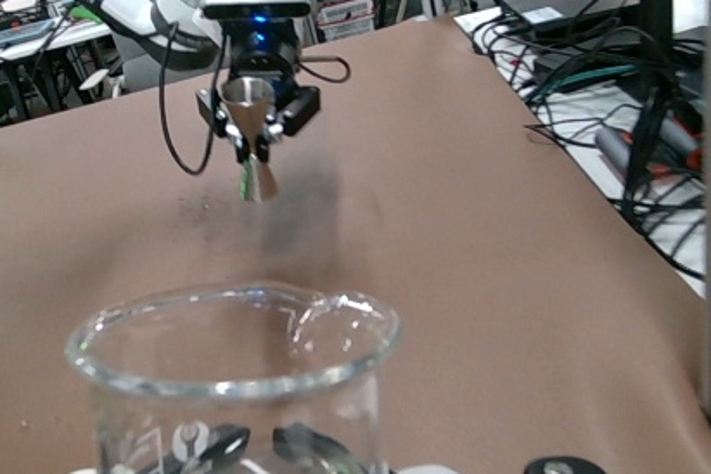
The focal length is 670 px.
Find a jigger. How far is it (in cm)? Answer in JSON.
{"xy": [246, 94], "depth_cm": 59.8}
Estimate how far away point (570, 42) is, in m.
1.062
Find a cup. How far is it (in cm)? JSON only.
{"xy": [243, 469], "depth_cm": 10.0}
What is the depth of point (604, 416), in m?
0.466
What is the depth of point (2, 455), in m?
0.587
